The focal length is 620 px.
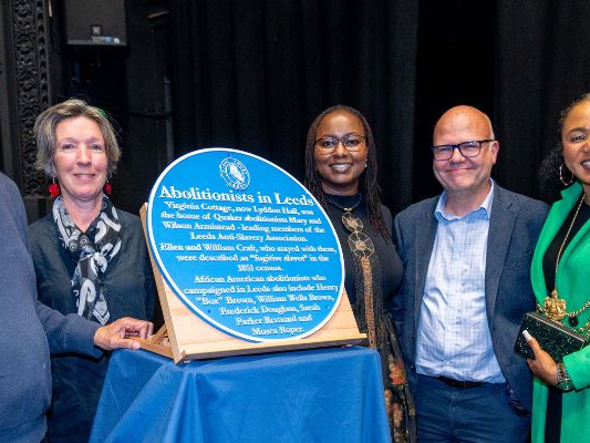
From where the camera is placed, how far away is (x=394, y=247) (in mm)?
2329

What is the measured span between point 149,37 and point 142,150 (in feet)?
2.99

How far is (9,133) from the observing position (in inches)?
158

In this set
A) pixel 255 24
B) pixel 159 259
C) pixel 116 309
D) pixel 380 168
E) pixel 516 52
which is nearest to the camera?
pixel 159 259

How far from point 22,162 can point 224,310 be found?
129 inches

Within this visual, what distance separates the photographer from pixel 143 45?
4847 mm

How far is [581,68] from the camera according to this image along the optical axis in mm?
2936

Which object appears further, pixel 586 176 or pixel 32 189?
pixel 32 189

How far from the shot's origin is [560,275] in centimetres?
194

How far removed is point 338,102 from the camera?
4019mm

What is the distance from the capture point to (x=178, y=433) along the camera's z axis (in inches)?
45.9

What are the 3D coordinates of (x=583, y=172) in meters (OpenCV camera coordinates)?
(0.86, -0.15, 1.93)

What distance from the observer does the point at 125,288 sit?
6.11ft

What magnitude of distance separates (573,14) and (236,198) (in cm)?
228

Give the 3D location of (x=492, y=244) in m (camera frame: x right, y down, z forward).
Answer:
(0.66, 0.08, 2.13)

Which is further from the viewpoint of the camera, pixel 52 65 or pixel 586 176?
pixel 52 65

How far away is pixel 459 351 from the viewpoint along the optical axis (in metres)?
2.11

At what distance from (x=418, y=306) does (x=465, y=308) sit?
0.52 ft

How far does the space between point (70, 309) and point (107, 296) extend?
0.11 metres

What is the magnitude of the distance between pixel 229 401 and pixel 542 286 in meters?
1.20

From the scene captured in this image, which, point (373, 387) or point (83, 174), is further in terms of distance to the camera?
point (83, 174)

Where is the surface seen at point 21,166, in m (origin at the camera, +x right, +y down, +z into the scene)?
(-1.82, -0.37, 4.04)

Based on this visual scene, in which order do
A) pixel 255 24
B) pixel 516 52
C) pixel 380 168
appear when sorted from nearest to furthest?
pixel 516 52 → pixel 380 168 → pixel 255 24
